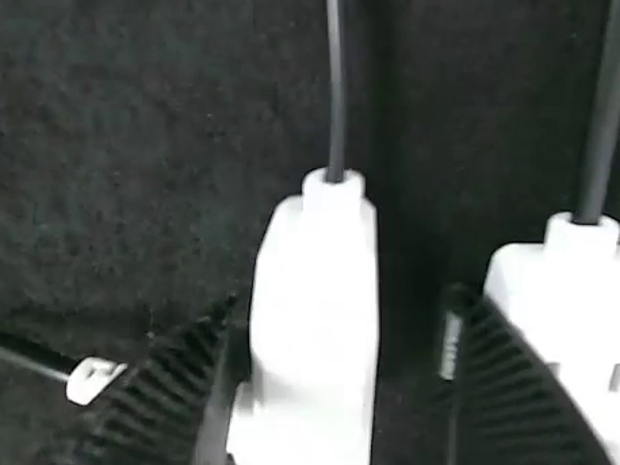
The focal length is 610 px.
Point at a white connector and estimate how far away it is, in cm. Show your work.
Pixel: (302, 419)
Endpoints: (251, 326), (378, 335)
Size in the image = √((378 - 251)² + (335 - 326)²) = 127 px
Actual size ≈ 2.2 cm
Distance from the camera = focal length · actual size / size in the image = 610 · 2.2 / 127 = 10.6 cm
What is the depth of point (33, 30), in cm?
10.7
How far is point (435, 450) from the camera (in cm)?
14.7
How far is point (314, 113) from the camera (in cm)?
11.2
